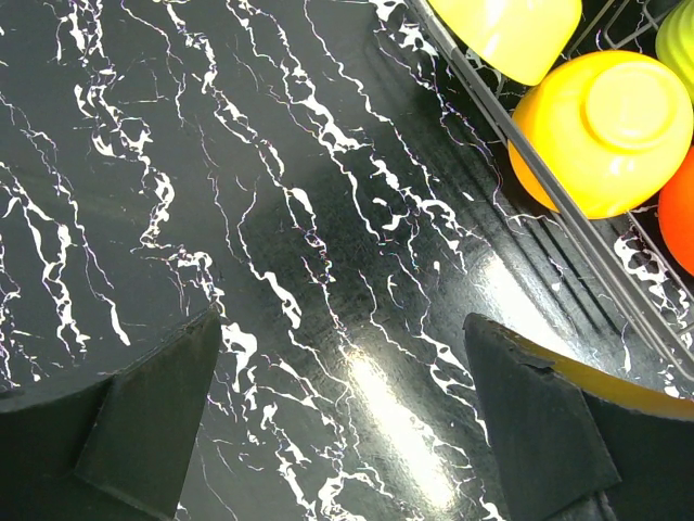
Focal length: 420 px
depth of pixel column 307, row 56: 0.36 metres
farthest of pixel column 25, row 484 and pixel column 221, row 258: pixel column 221, row 258
pixel column 307, row 56–pixel column 206, row 449 distance: 0.34 metres
pixel column 321, row 481 z-depth: 0.34 metres
